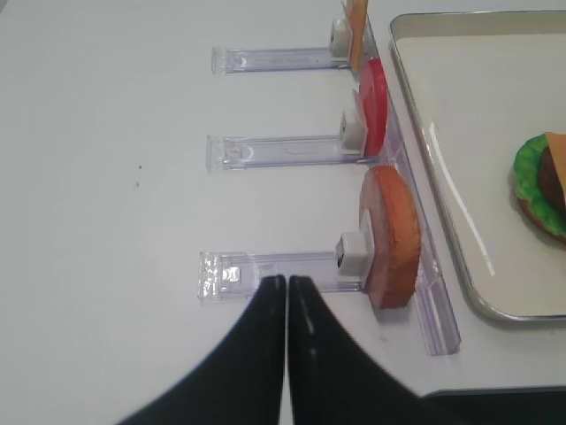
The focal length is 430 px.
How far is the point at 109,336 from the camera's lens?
1.073 feet

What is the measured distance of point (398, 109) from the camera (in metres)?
0.437

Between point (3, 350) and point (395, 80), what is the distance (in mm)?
431

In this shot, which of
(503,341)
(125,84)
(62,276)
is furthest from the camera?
(125,84)

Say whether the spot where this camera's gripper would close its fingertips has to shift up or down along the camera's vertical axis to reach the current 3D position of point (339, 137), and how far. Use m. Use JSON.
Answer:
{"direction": "up", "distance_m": 0.081}

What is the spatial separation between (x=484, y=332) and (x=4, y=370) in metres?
0.349

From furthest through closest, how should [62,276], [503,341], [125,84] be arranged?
[125,84] > [62,276] > [503,341]

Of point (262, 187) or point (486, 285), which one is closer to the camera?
point (486, 285)

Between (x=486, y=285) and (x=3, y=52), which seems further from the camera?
(x=3, y=52)

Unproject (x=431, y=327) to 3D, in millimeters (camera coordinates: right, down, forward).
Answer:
(105, 96, 311)

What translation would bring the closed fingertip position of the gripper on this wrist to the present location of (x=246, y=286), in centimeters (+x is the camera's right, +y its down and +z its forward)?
(-3.1, 4.6, 22.1)

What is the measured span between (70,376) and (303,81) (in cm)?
35.3

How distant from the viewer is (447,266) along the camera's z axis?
1.120 ft

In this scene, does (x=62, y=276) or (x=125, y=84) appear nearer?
(x=62, y=276)

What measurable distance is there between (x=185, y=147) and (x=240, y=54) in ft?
0.489

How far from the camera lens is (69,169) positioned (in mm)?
423

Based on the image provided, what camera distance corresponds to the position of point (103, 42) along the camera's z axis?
21.03 inches

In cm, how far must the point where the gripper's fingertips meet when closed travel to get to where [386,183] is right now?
17.0

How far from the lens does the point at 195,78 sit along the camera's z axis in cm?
49.2

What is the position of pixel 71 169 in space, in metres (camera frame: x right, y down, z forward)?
(-0.206, -0.022, 0.423)

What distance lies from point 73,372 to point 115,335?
3.6 cm

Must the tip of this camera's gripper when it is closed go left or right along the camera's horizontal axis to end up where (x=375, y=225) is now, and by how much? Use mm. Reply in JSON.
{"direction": "right", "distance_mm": 60}

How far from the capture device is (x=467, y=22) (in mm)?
497

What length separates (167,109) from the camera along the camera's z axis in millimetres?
464

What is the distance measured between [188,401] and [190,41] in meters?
0.525

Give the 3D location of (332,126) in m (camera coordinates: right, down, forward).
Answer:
(0.050, -0.068, 0.441)

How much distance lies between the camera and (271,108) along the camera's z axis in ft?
1.507
